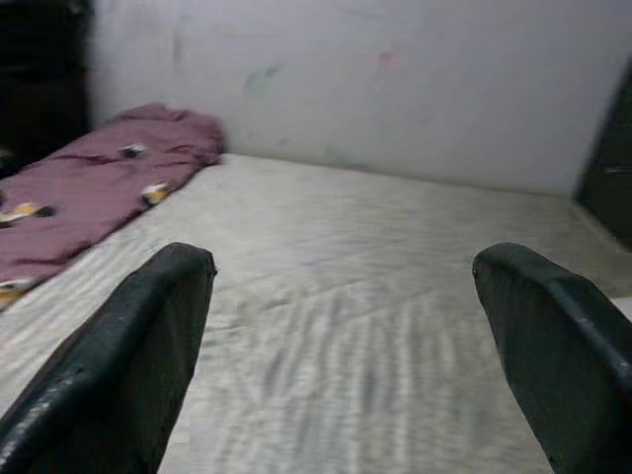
Distance of the surface at (613, 259) from the lens?
approx. 991 mm
Distance of the surface at (348, 387) from the lens?
approx. 595 mm
Distance of the surface at (140, 312) from the lens?
approx. 66 mm
Distance of the surface at (569, 285) from the lens?
approx. 73 mm
Distance of the surface at (355, 273) from the lens?
approx. 859 mm
Distance of the surface at (425, 255) from the lens?
approx. 946 mm
